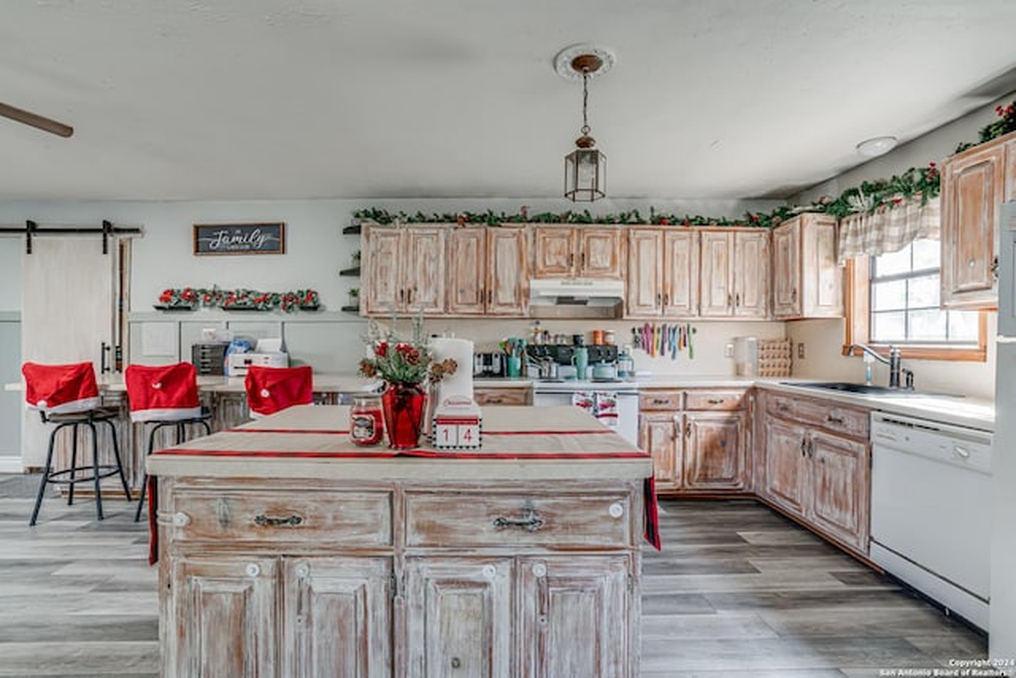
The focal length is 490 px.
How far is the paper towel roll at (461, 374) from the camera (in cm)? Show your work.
Edges: (452, 337), (456, 400)
True span ~ 20.4 cm
Apparent span = sqrt((456 - 452)**2 + (400 - 337)**2) = 63 px
Depth = focal length * true span / apparent span = 490 * 20.4 / 63 = 158.7 cm
